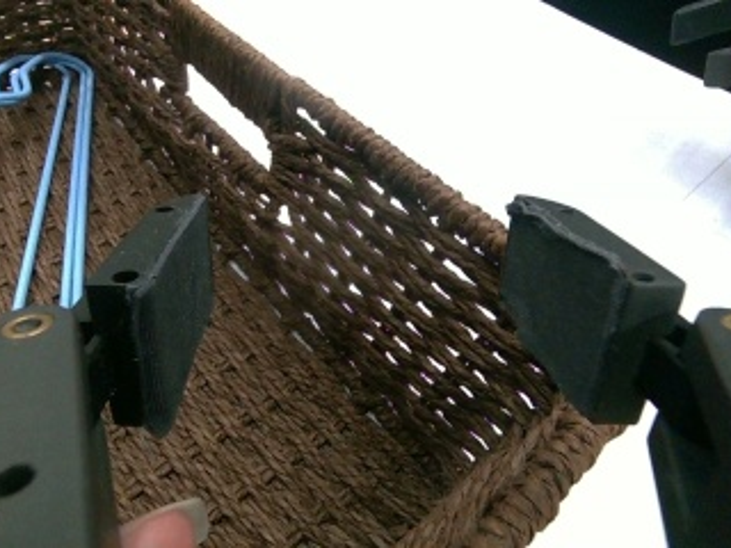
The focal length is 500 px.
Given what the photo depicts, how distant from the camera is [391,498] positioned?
199 mm

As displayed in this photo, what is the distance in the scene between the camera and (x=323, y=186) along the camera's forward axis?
191mm

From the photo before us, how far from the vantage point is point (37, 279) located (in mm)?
228

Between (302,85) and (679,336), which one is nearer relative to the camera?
(679,336)

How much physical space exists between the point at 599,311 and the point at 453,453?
0.127m

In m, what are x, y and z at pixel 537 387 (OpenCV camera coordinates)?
(0.050, 0.033, 0.149)

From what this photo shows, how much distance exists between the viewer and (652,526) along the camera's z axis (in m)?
0.221

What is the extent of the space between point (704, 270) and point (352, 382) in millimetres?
264

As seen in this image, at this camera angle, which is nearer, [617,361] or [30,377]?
[30,377]

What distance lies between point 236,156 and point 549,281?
0.173 meters

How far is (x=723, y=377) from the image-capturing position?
6.6cm

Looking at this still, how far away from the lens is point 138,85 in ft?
0.884

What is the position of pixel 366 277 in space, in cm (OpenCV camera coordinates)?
(0.0, 0.1, 18.8)

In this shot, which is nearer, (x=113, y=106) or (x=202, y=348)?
(x=202, y=348)

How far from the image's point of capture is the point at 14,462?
0.049 metres

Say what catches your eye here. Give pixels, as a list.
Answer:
- hangers [51, 160]

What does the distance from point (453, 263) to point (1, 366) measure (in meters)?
0.122

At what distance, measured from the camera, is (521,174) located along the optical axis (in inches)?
14.73
